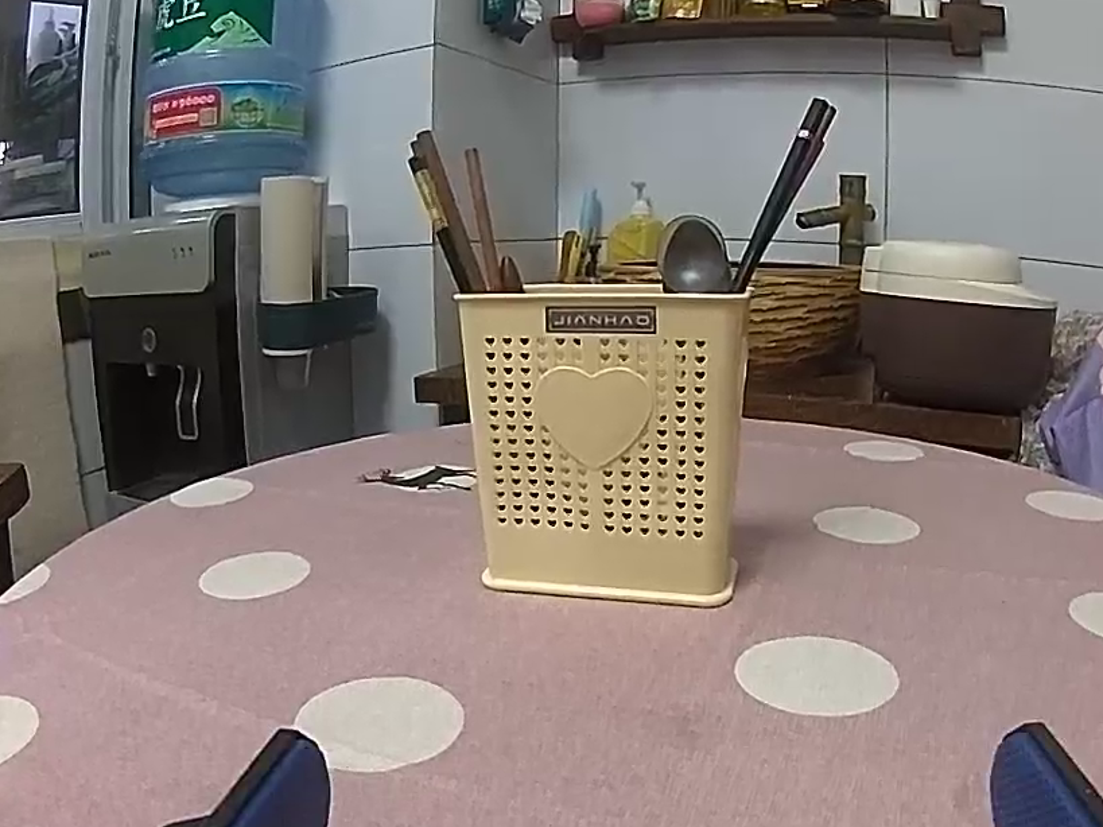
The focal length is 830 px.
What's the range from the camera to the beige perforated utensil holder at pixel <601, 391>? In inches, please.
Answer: 15.3 in
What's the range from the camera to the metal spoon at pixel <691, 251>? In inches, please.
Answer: 16.1 in
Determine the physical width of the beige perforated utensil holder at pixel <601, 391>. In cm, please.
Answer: 13.1 cm
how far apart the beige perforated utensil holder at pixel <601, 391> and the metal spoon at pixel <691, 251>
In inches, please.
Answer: 3.5 in
